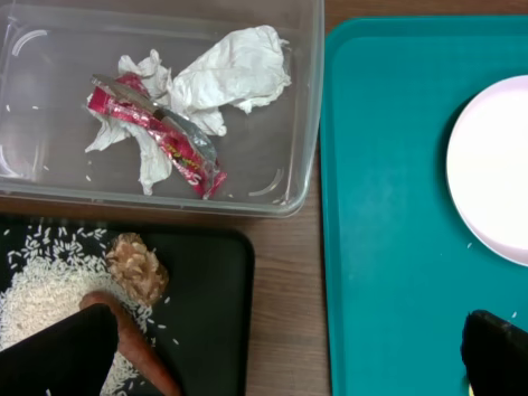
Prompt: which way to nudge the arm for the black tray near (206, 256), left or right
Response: For the black tray near (206, 256), it's left.

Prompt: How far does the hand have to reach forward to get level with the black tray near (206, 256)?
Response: Estimated 0.213 metres.

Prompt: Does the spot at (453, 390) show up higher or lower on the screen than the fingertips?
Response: In the shot, the spot at (453, 390) appears lower than the fingertips.

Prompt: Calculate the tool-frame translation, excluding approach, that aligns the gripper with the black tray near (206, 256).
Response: You'd move 0.080 metres to the left and 0.131 metres down.

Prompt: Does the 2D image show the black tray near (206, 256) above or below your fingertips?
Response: The black tray near (206, 256) appears above the fingertips in the 2D image.

